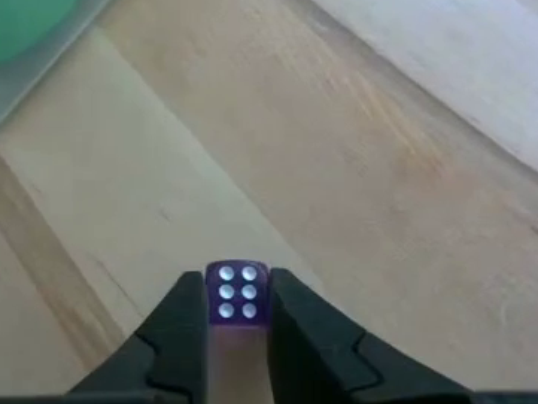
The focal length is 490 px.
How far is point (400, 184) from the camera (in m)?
0.114
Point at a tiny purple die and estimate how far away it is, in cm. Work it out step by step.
Position in the image: (236, 278)
Endpoints: (237, 260), (237, 325)
Size in the image = 325 − 260 = 65 px
Actual size ≈ 1.5 cm
Depth = focal length × actual size / size in the image = 490 × 1.5 / 65 = 11.3 cm
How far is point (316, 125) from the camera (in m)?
0.121
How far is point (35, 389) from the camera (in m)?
0.113
